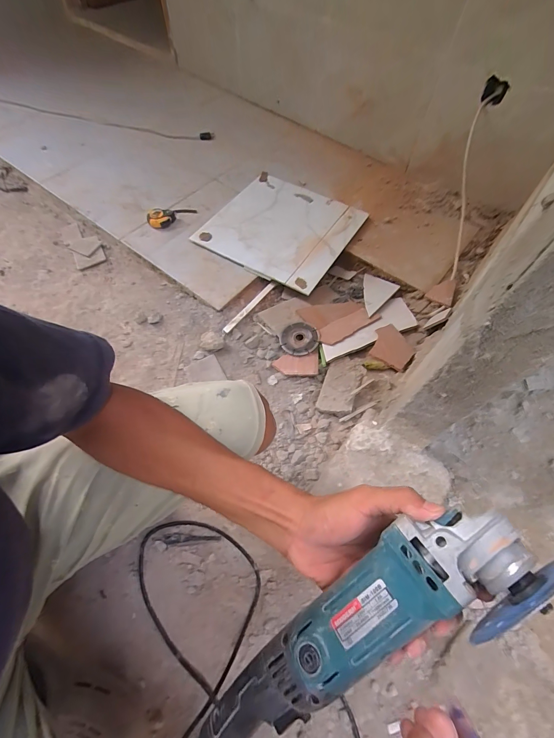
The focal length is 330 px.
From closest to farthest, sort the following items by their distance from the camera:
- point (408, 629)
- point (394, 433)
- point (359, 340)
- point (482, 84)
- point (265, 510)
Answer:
point (408, 629), point (265, 510), point (394, 433), point (359, 340), point (482, 84)

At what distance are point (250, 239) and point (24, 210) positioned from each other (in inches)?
37.75

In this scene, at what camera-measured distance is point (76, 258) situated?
3.491 ft

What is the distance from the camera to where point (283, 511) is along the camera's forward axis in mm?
301

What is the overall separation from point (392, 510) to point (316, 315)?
2.176 feet

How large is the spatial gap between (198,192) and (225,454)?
3.551 feet

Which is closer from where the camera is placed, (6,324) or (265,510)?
(6,324)

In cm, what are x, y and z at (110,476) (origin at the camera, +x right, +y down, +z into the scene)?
(-19.0, 12.2, 37.3)

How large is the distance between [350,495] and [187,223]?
3.363 feet

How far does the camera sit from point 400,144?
1.174 m

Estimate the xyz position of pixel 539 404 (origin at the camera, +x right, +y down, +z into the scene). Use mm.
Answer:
(604, 81, 750)

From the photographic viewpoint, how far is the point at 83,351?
304mm

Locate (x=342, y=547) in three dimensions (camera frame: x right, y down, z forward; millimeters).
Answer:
(59, 160, 293)

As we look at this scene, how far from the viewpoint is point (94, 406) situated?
12.93 inches

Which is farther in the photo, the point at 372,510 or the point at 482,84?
the point at 482,84

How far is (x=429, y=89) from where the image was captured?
1.036 meters

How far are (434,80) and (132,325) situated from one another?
1180mm

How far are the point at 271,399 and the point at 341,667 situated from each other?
1.803 feet

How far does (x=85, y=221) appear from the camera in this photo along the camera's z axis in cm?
111.7

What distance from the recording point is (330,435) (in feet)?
2.276

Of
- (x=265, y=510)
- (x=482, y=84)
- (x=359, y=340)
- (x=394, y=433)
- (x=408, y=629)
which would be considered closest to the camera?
(x=408, y=629)

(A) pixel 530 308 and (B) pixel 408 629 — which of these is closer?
(B) pixel 408 629

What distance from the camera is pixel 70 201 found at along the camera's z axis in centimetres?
115.3
